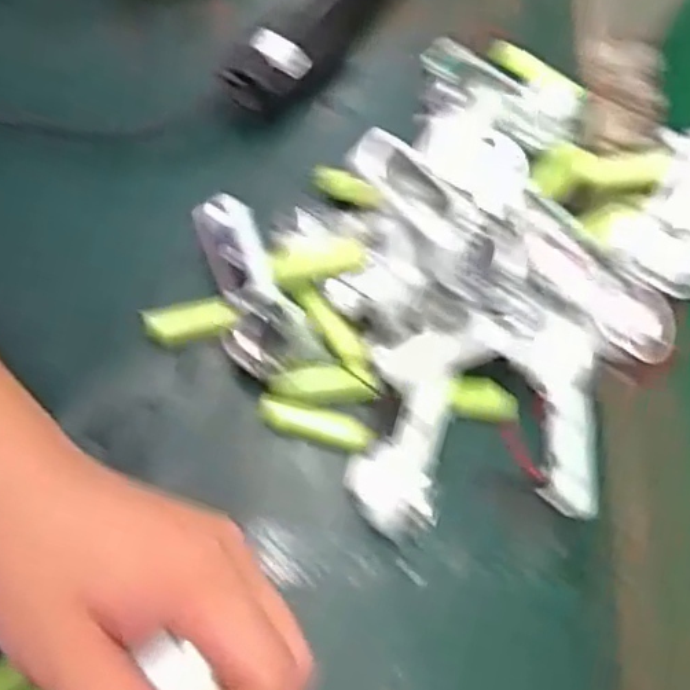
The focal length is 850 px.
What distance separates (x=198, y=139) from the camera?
46.9 centimetres

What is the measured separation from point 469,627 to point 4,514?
0.224m

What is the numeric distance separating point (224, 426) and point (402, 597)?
12.0 cm

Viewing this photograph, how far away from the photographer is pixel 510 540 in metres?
0.424

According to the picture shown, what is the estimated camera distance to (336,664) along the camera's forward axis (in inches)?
15.91

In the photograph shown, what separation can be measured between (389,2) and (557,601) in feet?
1.192

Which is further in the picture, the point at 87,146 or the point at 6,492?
the point at 87,146

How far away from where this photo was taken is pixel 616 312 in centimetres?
44.3

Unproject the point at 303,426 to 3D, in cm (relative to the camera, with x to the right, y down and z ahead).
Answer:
(-2.1, 4.1, 43.2)

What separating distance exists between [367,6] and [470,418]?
26.5 centimetres

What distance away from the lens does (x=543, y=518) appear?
0.427 m

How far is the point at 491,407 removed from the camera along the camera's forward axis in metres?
0.437

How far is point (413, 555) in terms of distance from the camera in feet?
1.383

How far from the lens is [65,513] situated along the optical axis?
299 millimetres

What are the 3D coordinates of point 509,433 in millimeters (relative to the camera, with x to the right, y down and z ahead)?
(81, 44, 434)

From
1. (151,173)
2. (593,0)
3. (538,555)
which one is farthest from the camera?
(593,0)

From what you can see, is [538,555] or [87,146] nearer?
[538,555]

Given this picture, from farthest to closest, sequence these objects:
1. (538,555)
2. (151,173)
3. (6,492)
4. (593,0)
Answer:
(593,0) > (151,173) > (538,555) > (6,492)

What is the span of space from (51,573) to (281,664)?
84 millimetres

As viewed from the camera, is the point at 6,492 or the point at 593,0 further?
the point at 593,0

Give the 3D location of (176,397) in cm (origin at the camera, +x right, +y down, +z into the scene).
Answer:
(-8.9, 2.8, 44.4)

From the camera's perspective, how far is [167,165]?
0.465m

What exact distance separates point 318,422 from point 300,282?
2.88 inches
